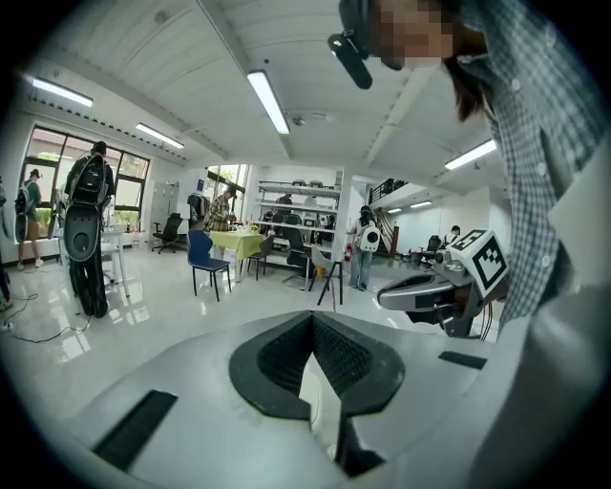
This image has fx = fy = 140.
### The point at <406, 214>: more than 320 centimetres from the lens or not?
yes

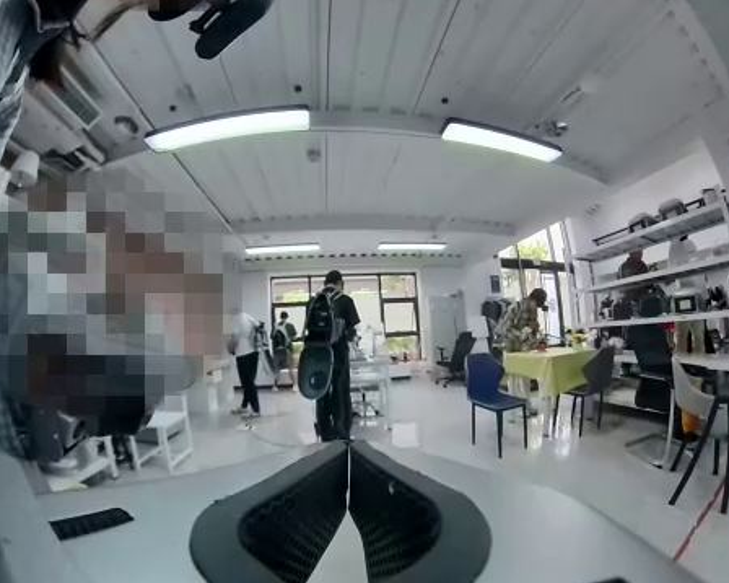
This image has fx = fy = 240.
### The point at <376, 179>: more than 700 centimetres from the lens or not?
no

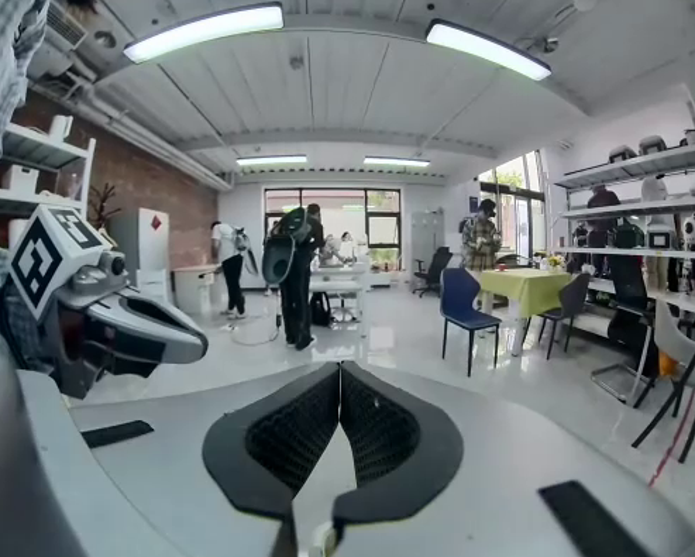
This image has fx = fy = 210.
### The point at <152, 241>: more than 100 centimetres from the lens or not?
yes

